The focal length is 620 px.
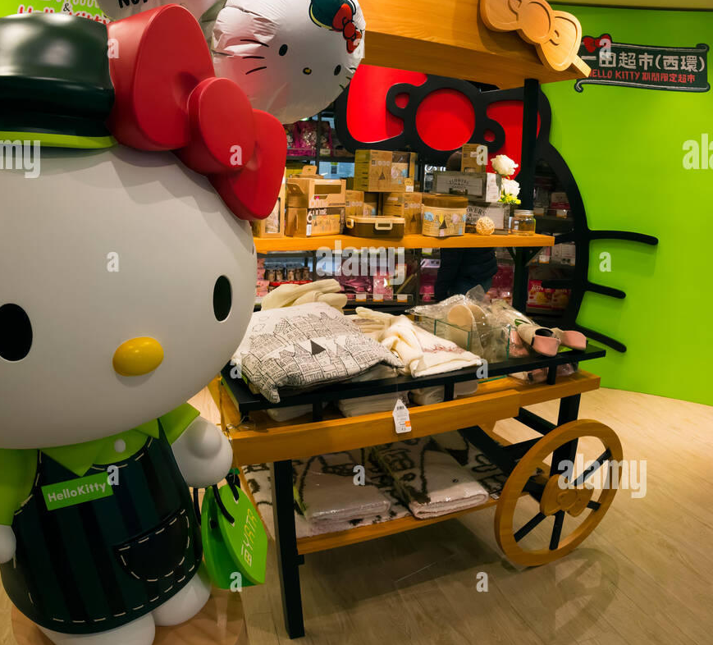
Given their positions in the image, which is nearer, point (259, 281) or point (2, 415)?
point (2, 415)

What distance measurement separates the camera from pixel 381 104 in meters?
3.90

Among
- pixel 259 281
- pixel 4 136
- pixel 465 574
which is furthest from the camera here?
pixel 259 281

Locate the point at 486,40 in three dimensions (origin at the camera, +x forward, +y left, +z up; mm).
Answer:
(2129, -452, 982)

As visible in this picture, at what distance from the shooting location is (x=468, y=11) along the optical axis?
2.07m

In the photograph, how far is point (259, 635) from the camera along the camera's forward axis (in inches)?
84.9

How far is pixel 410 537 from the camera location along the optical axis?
9.03 feet

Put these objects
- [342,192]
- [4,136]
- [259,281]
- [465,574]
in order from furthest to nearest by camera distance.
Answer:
[259,281] > [465,574] > [342,192] > [4,136]

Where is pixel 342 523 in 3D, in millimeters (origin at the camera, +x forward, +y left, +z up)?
(2148, 47, -683)

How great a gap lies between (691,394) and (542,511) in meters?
2.84

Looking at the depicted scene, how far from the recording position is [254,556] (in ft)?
4.05

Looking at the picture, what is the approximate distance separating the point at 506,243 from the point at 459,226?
207 millimetres

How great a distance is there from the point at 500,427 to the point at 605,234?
1827mm

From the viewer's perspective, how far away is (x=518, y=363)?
2257 millimetres

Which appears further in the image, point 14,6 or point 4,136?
point 14,6

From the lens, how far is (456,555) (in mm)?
2634

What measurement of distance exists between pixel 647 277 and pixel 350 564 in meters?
3.29

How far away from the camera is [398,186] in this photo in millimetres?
2235

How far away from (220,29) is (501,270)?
398 cm

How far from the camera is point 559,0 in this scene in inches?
173

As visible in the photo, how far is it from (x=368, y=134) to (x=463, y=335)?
6.76ft

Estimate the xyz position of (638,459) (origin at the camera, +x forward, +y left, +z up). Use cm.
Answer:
(361, -163, -79)
